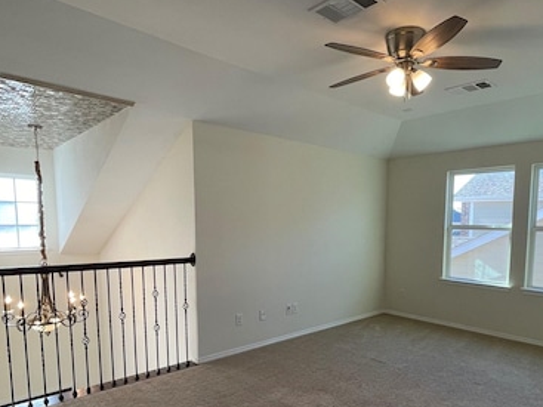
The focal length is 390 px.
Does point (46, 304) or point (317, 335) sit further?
point (317, 335)

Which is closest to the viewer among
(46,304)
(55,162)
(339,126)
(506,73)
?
(506,73)

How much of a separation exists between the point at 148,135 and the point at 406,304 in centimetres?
424

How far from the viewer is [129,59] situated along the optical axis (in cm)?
330

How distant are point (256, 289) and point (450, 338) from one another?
8.40 ft

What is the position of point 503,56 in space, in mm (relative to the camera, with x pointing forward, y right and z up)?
(3008, 1821, 1118)

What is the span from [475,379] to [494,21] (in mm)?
2959

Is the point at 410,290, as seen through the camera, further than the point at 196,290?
Yes

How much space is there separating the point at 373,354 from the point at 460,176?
285cm

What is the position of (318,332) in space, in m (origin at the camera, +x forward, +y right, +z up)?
(5.05, 0.66, -1.76)

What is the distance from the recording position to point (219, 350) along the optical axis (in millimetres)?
4245

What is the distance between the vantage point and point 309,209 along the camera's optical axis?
203 inches

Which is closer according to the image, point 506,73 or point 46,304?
point 506,73

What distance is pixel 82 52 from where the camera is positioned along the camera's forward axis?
317cm

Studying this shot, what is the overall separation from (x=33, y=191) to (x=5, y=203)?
0.41 meters

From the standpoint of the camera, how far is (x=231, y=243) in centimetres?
443

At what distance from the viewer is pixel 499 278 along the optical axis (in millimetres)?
4692

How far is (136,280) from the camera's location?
5588 millimetres

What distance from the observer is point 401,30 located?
8.58 feet

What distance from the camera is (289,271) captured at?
491 centimetres

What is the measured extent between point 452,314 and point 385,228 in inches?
67.0

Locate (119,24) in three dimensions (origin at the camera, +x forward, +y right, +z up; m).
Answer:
(2.96, -0.96, 1.14)

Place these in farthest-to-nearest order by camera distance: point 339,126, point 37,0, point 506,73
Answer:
point 339,126, point 506,73, point 37,0
